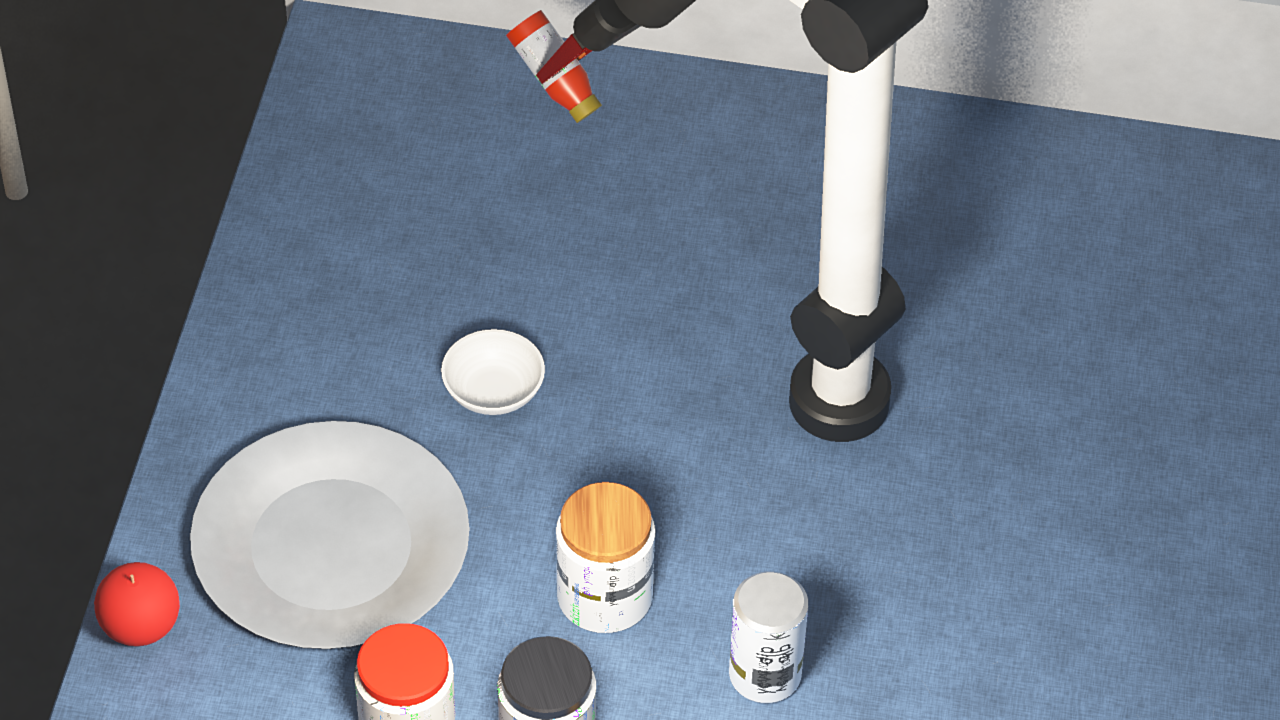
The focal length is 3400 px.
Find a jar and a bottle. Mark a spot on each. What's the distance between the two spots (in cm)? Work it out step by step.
Jar: pixel (605, 557), depth ≈ 302.5 cm
Bottle: pixel (564, 83), depth ≈ 325.6 cm
Difference across the image ≈ 44.3 cm
Depth difference = 325.6 − 302.5 = 23.1 cm
Straight-line distance = √(difference across the image² + depth difference²) = √(44.3² + 23.1²) = 50.0 cm
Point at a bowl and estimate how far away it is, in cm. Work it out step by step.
Pixel: (493, 371)
Edges: (442, 372), (543, 372)
Apparent size = 543 − 442 = 101 px
True size ≈ 9.8 cm
Distance from the camera = focal length × true size / apparent size = 3400 × 9.8 / 101 = 329.9 cm
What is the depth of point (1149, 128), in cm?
351.8
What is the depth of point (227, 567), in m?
3.15
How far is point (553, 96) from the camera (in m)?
3.27
